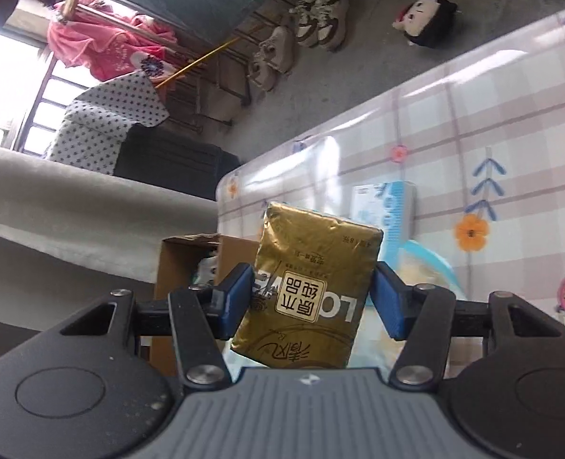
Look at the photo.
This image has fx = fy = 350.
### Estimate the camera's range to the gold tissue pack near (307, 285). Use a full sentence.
Looking through the camera, the gold tissue pack near (307, 285) is about 5.0 in away.

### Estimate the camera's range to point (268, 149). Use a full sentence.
Looking through the camera, point (268, 149) is about 59.2 in away.

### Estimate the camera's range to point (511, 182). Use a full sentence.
Looking through the camera, point (511, 182) is about 11.1 in away.

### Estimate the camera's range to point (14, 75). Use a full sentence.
Looking through the camera, point (14, 75) is about 60.7 in away.

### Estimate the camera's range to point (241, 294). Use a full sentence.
Looking through the camera, point (241, 294) is about 4.6 in away.

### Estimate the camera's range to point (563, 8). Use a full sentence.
Looking through the camera, point (563, 8) is about 21.5 in away.

